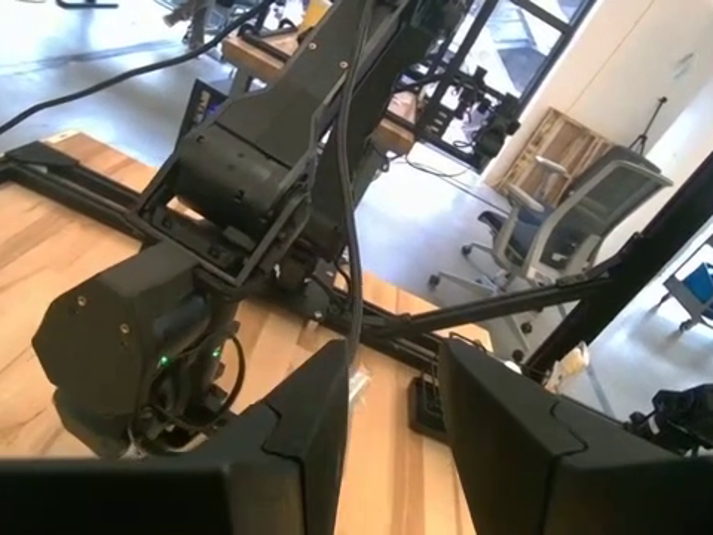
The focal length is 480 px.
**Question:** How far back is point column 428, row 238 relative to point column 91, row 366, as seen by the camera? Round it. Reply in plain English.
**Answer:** Seen from the camera, point column 428, row 238 lies further off than point column 91, row 366 by about 312 centimetres.

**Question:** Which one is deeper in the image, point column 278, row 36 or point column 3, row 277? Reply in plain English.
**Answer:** Comparing point column 3, row 277 with point column 278, row 36, the object at greater depth is point column 278, row 36.

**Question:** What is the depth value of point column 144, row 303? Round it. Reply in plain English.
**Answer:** In this image, the depth of point column 144, row 303 is roughly 22 centimetres.

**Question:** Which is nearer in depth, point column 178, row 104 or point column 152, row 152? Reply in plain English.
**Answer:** In the comparison between point column 178, row 104 and point column 152, row 152, the closer to the camera is point column 152, row 152.

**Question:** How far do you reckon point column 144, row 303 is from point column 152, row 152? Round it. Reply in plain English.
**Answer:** A string stretched from point column 144, row 303 to point column 152, row 152 would measure 260 centimetres.

